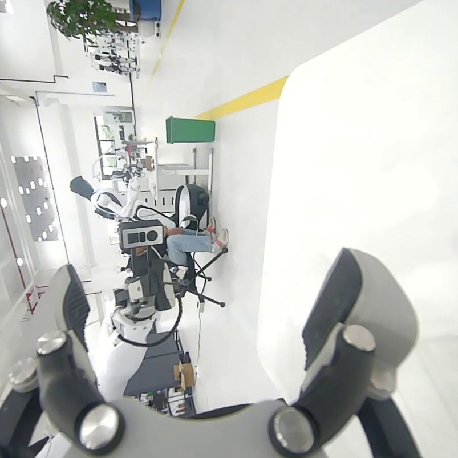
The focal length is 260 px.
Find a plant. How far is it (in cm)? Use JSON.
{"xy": [78, 15], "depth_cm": 431.0}
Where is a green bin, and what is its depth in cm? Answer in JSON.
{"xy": [180, 130], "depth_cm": 248.7}
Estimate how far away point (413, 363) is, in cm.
26.4
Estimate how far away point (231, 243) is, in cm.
248.7
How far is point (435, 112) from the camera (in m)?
0.228
